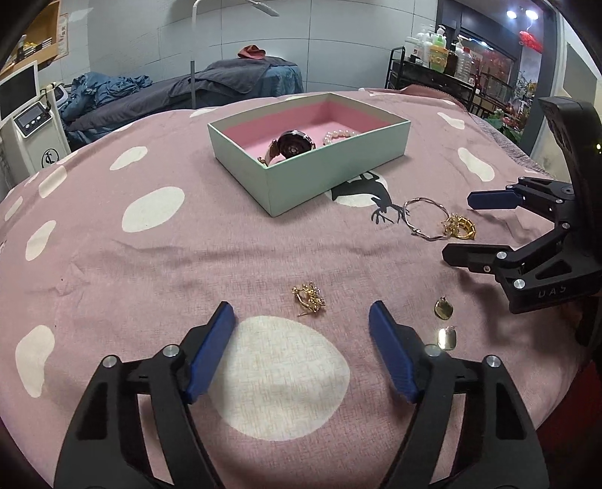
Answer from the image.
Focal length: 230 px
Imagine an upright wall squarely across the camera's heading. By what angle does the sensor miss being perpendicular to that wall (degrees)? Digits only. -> 43
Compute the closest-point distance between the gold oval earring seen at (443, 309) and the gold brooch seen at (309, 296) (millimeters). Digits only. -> 72
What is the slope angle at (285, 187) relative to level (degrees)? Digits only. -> 89
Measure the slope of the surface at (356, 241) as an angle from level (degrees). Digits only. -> 0
